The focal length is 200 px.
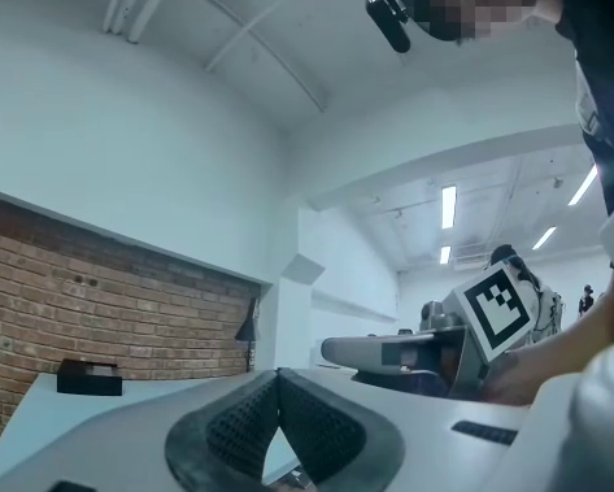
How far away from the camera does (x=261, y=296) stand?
137.8 cm

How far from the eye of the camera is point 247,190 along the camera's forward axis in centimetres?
137.0

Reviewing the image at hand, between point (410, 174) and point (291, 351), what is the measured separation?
1517 mm

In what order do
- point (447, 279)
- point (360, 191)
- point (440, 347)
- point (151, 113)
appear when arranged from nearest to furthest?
point (440, 347) → point (151, 113) → point (360, 191) → point (447, 279)

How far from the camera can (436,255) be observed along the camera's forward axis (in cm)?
470.6

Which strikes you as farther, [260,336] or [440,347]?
[260,336]

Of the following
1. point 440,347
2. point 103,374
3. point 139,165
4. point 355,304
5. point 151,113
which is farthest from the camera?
point 355,304

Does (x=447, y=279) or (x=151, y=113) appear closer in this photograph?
(x=151, y=113)

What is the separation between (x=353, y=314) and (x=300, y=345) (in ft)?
5.629

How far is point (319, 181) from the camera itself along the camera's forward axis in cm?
160.0

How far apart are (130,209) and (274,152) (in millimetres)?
1412

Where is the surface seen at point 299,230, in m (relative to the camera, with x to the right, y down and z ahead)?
(-0.055, -0.114, 1.428)

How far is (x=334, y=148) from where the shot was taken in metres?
1.637

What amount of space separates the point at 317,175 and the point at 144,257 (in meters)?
1.389

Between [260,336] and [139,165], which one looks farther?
[260,336]

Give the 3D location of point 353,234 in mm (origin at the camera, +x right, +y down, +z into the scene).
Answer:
(729, -187, 3091)

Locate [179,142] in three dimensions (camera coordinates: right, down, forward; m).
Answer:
(-0.729, -0.652, 0.973)

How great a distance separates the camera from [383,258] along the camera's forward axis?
4.457 m

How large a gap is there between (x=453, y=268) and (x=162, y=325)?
615.9 centimetres

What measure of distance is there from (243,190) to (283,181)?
55.9 cm

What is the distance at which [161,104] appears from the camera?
2.938 ft

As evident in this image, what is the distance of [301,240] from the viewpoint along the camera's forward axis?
4.658 ft

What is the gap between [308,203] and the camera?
5.414 feet
